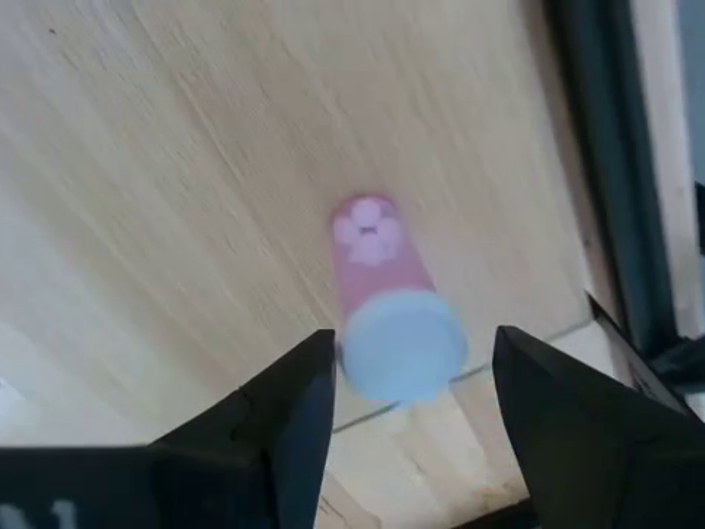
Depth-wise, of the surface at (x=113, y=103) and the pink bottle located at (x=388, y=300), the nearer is the pink bottle located at (x=388, y=300).
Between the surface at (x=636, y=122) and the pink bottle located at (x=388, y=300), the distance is 122 millimeters.
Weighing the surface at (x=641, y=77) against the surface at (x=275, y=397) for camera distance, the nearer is the surface at (x=275, y=397).
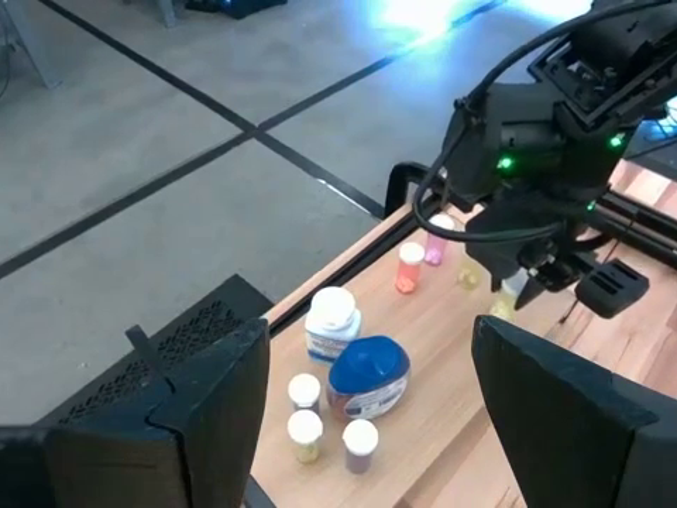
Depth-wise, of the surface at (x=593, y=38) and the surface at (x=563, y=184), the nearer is the surface at (x=593, y=38).
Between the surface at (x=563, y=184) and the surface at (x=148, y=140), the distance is 2250 millimeters.
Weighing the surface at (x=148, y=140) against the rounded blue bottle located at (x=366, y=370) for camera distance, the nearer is the rounded blue bottle located at (x=366, y=370).
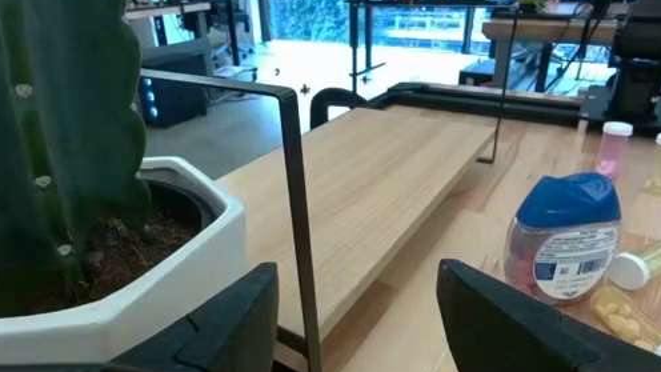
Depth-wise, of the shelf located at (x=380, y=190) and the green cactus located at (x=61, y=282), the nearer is the green cactus.
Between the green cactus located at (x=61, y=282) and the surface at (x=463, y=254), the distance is 313 millimeters.
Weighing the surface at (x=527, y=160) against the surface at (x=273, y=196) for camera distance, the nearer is the surface at (x=273, y=196).
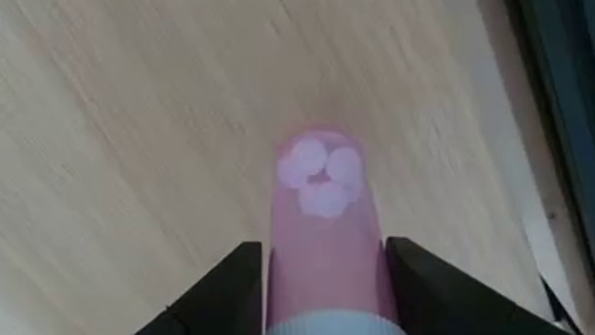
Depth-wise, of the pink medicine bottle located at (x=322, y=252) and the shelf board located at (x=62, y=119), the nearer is the pink medicine bottle.
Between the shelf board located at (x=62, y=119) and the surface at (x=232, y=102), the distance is 41 millimeters.
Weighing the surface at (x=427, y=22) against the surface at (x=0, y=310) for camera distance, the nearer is the surface at (x=427, y=22).
